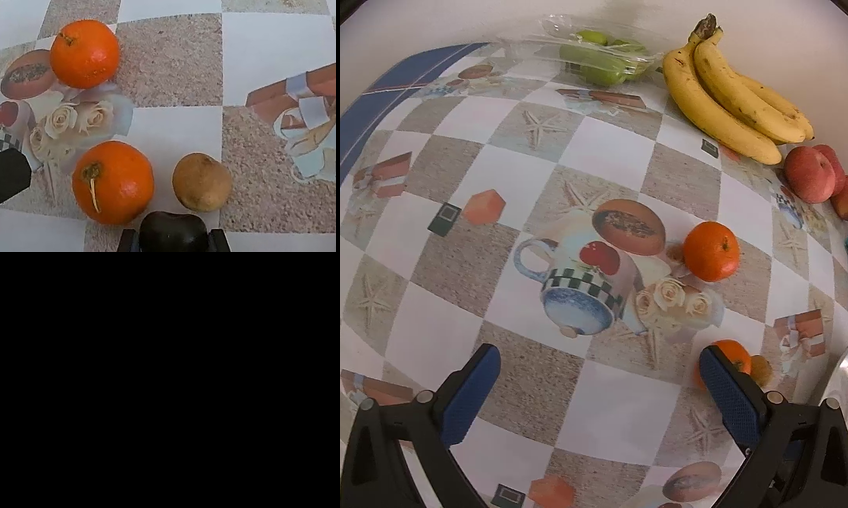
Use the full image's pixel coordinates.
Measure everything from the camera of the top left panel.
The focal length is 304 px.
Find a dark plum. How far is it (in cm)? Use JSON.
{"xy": [173, 248], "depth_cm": 11.5}
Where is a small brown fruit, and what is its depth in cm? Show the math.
Pixel: (201, 181)
Opposite edges: (174, 170), (228, 197)
Apparent span = √((228 − 174)² + (197 − 170)²) = 60 px
True span ≈ 2.5 cm
Distance from the camera = focal length × true span / apparent span = 304 × 2.5 / 60 = 12.7 cm
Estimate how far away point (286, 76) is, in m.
0.145
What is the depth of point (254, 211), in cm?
13.2
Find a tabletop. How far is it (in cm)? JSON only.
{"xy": [171, 58], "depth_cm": 16.4}
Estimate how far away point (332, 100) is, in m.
0.136
